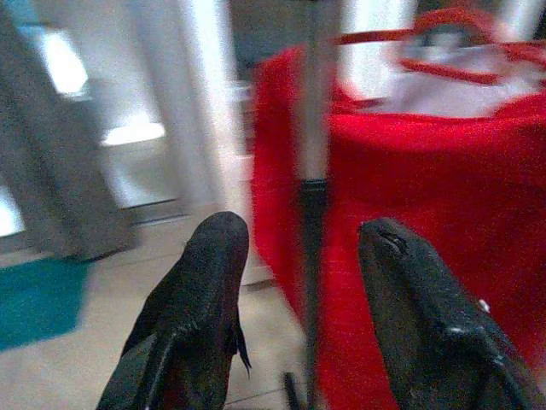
Taking the surface at [193, 272] as the closer one, how much farther is the surface at [69, 97]? A rough figure will do. Reply in plain English.
By about 835 millimetres.

Compute the depth difference, the surface at [158, 58] minus the surface at [455, 288]. A rough figure will do. Reply in plain English.
898 millimetres more distance.

What's the camera depth reading for the surface at [223, 285]? A rough figure will do. Reply in plain English.
It's roughly 70 millimetres from the lens.

Measure how much further back the surface at [5, 370] is relative to the surface at [229, 337]. A rough figure will do. Reply in plain English.
That's about 838 millimetres.

